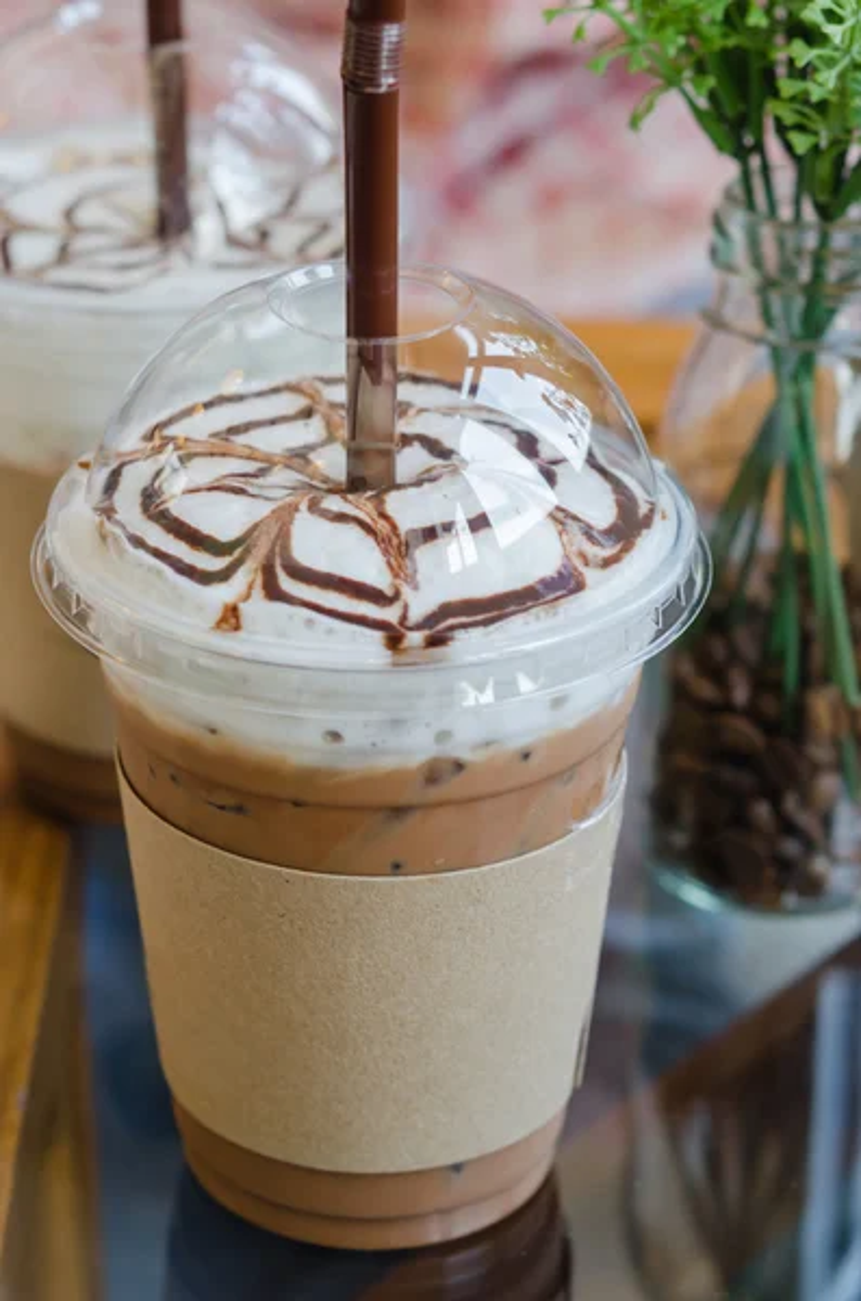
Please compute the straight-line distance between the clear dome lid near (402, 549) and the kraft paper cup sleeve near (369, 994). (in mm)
71 millimeters
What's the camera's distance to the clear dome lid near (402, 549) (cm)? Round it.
34 centimeters
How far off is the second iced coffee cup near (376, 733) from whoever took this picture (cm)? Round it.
34 centimeters
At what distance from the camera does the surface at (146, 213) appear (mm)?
496 millimeters
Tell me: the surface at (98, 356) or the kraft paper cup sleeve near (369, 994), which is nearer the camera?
the kraft paper cup sleeve near (369, 994)
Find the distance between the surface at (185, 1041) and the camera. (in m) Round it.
0.39 meters
